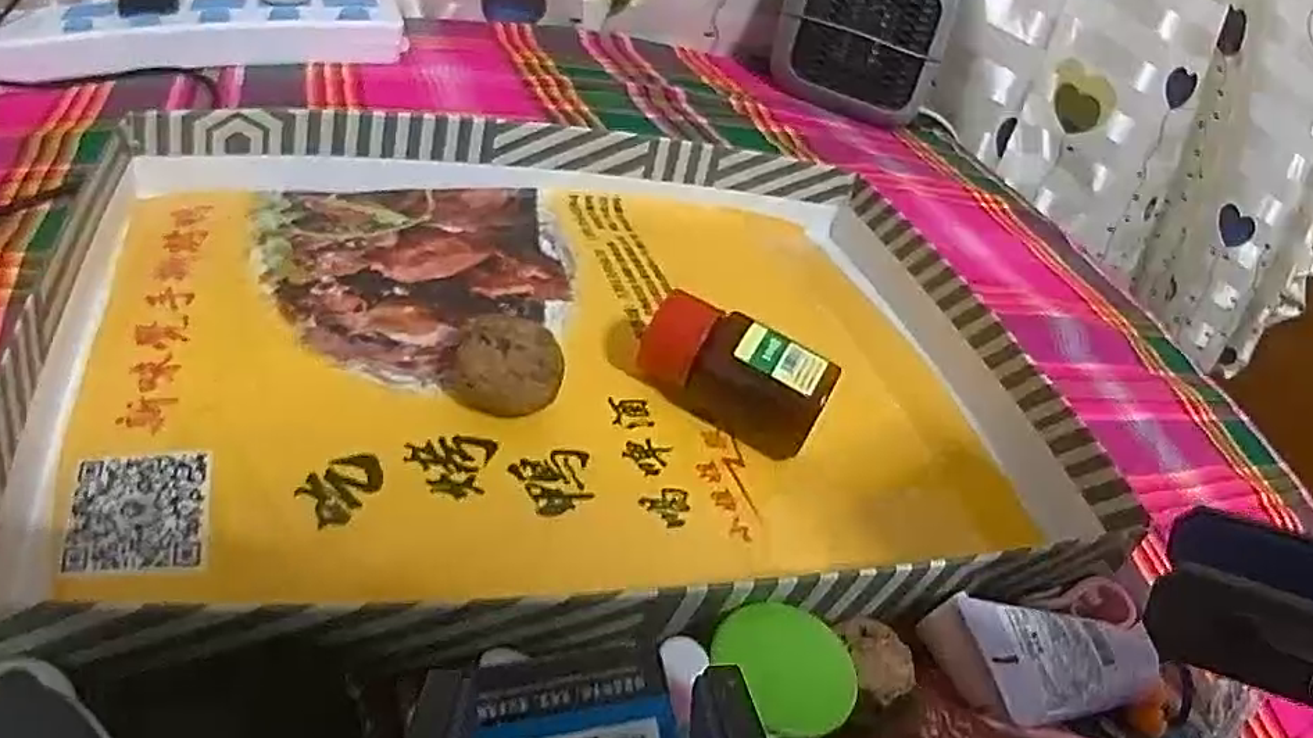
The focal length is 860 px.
Query: In which horizontal direction must the power strip be translated to be centred in the frame?
a: left
b: right
Result: b: right
Query: quick one: in the image, would the green disc go down or up to get to the small grey heater?
a: up
b: down
Result: a: up
Query: Which vertical direction in the frame gets the power strip over to the white tube?
a: up
b: down
Result: b: down
Query: Estimate the width of the round brown cookie: is it above 2.1 cm?
a: No
b: Yes
Result: b: Yes
Query: Relative position in the image: is the power strip right or left of the white tube?
a: right
b: left
Result: b: left
Query: Moving the power strip horizontally to reach the small grey heater: right or left?
a: left
b: right
Result: b: right
Query: If a person carried the power strip to the red cap located at (x=675, y=337), would they be moving it farther from the camera or closer to the camera?
a: farther
b: closer
Result: b: closer
